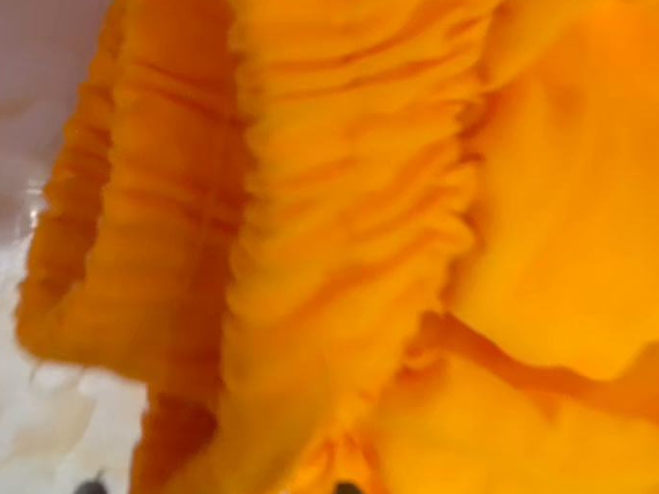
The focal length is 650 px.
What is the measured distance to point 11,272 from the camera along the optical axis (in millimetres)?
118

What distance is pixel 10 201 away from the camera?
11.1cm

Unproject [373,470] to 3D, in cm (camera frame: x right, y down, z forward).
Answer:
(0.8, 4.6, 16.0)

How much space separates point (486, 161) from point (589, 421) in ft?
0.30

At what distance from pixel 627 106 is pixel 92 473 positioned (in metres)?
0.14

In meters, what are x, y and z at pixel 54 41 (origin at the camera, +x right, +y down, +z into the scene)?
(-0.047, -0.033, 0.102)

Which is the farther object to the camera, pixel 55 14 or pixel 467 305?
pixel 467 305

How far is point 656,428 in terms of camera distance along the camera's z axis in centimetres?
20.3

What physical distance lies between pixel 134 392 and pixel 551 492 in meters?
0.11

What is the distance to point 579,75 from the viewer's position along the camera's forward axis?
12.2 centimetres

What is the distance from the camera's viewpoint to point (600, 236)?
150 millimetres

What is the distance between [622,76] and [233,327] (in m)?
0.09

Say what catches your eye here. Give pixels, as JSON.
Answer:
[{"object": "waistband", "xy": [314, 95]}]

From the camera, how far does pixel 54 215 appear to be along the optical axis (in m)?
0.11

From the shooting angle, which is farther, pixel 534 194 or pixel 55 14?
pixel 534 194

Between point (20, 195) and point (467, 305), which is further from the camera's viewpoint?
point (467, 305)

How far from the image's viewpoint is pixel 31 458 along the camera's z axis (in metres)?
0.14

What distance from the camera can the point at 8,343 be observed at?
12.5 centimetres
